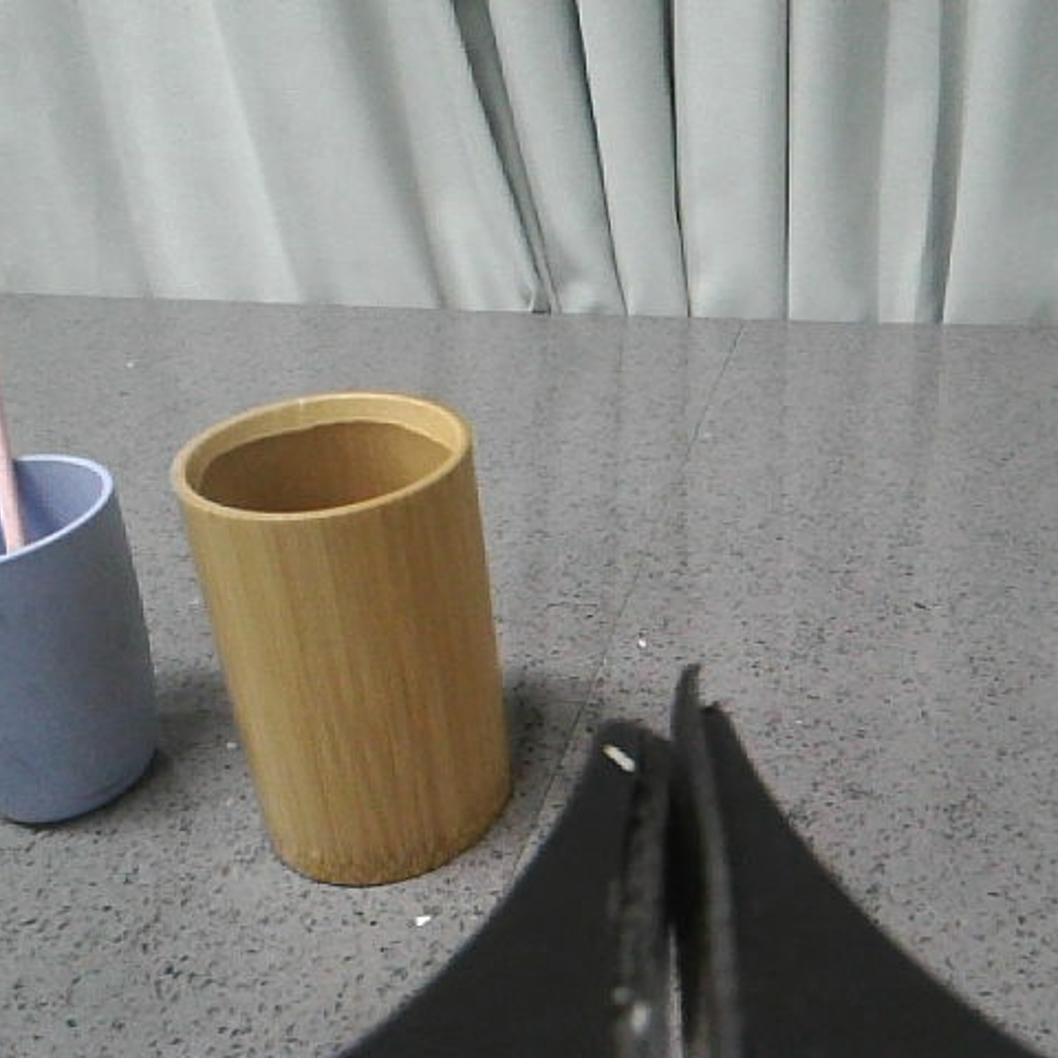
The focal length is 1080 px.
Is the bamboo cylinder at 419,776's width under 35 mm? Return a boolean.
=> False
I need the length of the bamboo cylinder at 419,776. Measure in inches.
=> About 5.9 in
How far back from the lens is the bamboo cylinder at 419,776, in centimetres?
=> About 32.0 cm
